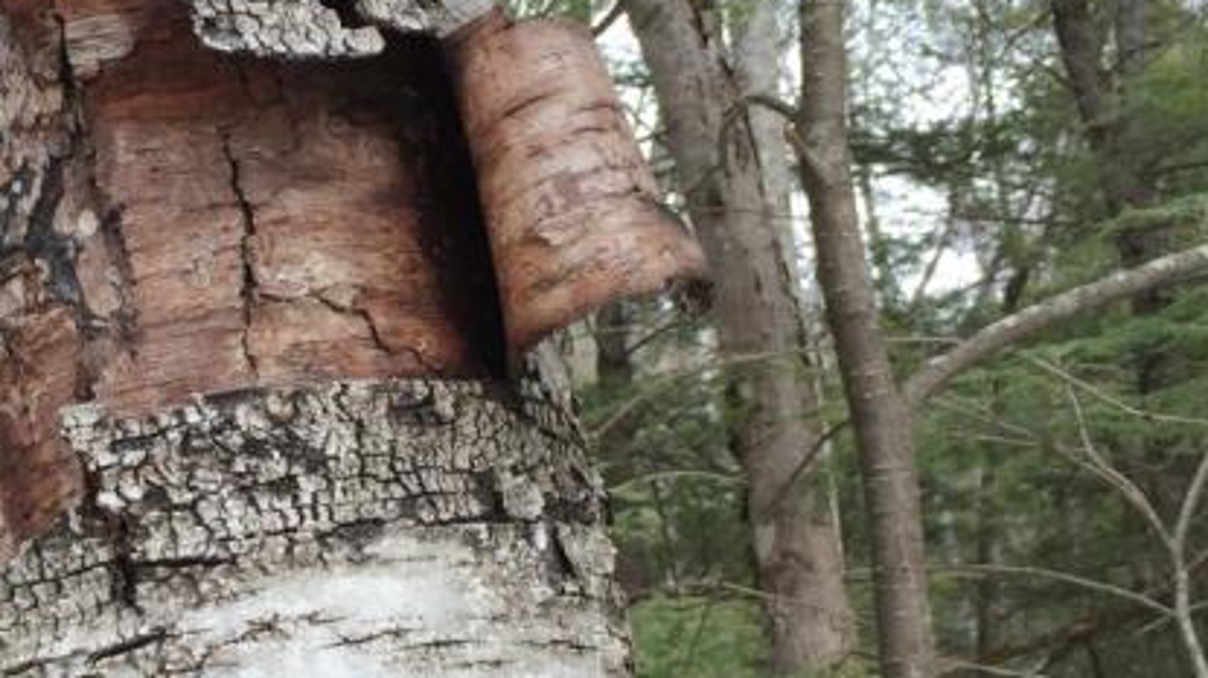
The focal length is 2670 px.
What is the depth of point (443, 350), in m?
1.172
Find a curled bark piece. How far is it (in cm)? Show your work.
Position in the image: (560, 178)
Edge pixels: (499, 16), (604, 304)
Apparent size = √((604 - 499)² + (304 - 16)²) = 307 px
Actual size ≈ 13.0 cm
Depth = focal length × actual size / apparent size = 2670 × 13.0 / 307 = 113.1 cm
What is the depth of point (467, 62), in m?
1.167
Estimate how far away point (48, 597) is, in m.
1.127
